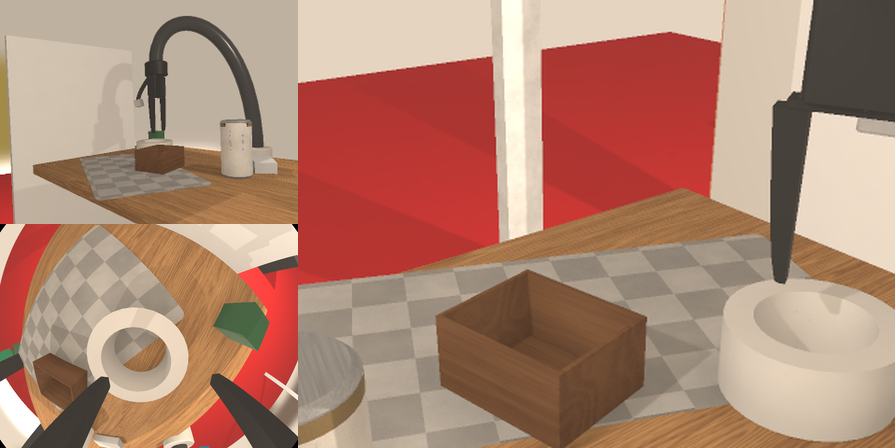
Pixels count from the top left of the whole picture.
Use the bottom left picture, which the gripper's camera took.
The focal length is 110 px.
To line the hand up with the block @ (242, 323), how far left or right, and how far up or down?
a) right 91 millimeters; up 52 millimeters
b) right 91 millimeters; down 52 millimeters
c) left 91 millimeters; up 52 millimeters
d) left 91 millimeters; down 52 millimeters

a

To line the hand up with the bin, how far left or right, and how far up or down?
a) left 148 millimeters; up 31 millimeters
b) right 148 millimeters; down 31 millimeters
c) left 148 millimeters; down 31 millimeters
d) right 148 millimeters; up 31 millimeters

c

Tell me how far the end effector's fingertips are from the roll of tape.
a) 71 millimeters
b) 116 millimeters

a

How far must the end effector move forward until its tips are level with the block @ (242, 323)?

14 millimeters

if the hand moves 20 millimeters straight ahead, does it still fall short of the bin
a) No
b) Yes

b

